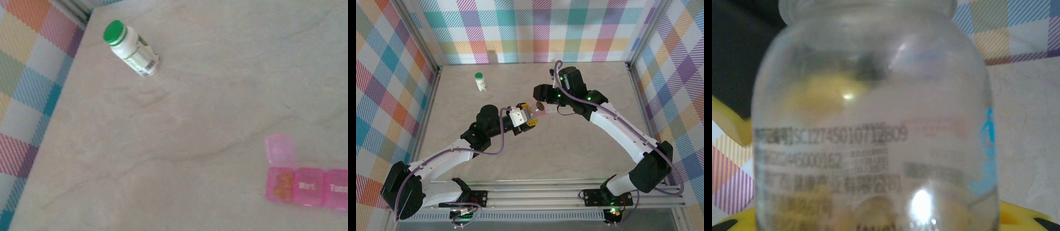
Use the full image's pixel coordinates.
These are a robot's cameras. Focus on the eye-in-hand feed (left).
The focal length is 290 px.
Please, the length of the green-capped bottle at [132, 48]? 0.11 m
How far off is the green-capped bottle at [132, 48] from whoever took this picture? 0.46 m
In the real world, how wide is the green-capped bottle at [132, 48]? 0.05 m
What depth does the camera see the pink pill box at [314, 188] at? 0.29 m
